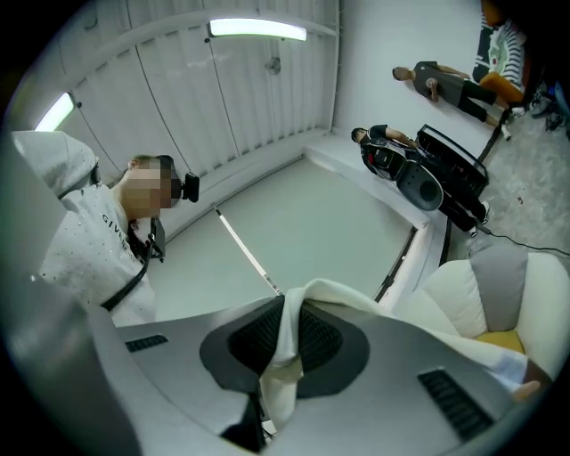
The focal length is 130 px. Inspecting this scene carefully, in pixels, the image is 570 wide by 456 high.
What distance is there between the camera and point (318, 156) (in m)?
2.28

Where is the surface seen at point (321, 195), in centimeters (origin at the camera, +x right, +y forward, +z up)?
(50.0, 189.0, 48.9)

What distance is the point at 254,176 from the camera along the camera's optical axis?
7.085 ft

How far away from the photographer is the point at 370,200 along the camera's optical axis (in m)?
1.80

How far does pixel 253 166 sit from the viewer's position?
6.781 feet

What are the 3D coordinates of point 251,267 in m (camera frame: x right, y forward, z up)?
(-0.381, 1.375, -0.409)

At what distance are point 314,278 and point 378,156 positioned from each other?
1.43 m

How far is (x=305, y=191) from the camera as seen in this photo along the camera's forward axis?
6.432 feet

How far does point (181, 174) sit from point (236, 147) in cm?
94.4

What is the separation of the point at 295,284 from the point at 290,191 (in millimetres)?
1309

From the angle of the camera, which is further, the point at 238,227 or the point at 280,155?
the point at 280,155

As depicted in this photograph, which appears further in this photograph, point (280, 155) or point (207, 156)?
point (280, 155)

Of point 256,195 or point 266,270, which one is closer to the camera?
point 266,270

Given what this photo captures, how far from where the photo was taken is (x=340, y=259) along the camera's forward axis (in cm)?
136.0

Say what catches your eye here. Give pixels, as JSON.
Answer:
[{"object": "seat", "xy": [472, 286]}, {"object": "cloth", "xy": [286, 356]}]

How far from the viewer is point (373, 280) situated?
1.21 metres

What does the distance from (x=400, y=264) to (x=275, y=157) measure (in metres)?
2.50

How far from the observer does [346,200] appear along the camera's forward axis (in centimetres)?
181.2
